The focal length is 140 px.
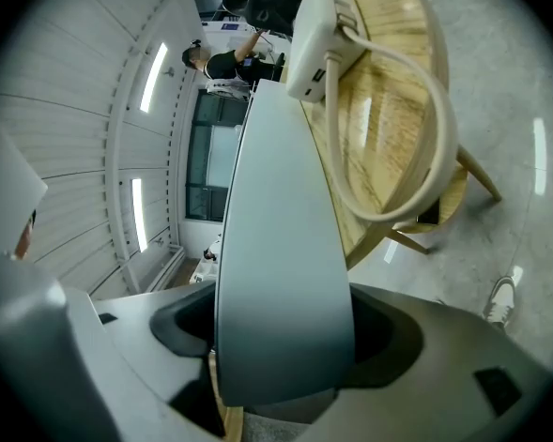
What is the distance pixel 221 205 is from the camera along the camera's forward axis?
12.998ft

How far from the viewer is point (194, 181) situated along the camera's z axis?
365.3 centimetres

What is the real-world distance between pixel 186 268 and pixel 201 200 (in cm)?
199.3

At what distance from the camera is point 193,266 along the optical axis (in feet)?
12.174

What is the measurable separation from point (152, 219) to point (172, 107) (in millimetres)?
2732

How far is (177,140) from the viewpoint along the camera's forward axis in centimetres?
288.4

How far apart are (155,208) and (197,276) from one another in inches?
74.60

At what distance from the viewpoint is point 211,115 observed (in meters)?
3.143

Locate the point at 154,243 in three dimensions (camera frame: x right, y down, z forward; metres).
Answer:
(-2.850, 0.557, 2.737)

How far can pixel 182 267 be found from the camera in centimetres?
352.1

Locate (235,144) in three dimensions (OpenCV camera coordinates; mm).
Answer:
(-1138, -2087, 3487)

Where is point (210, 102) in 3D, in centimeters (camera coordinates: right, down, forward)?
(-185.1, -324.6, 300.6)

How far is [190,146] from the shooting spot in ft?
10.933

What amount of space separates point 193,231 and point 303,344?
448.9cm

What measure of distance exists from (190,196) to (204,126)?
80.28 inches

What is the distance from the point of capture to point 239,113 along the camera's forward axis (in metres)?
3.216

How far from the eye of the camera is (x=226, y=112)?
316.3cm

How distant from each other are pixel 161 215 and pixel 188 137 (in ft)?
7.203
